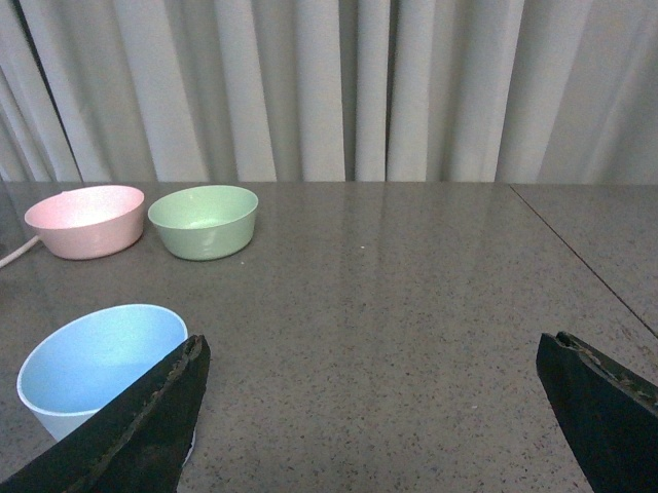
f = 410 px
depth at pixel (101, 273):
17 in
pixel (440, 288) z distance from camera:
16 in
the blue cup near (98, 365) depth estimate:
10 in
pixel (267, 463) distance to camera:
9 in
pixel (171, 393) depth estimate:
3 in
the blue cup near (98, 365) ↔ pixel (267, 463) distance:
5 in
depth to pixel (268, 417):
11 in
